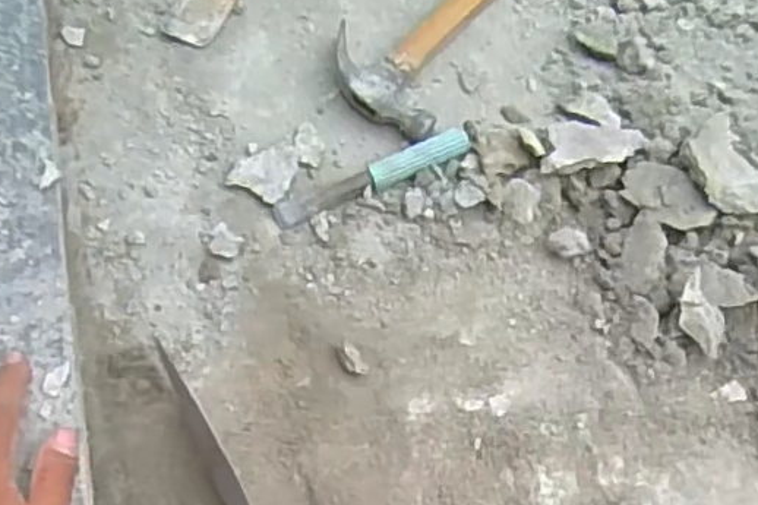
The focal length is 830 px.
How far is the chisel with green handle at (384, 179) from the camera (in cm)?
62.0
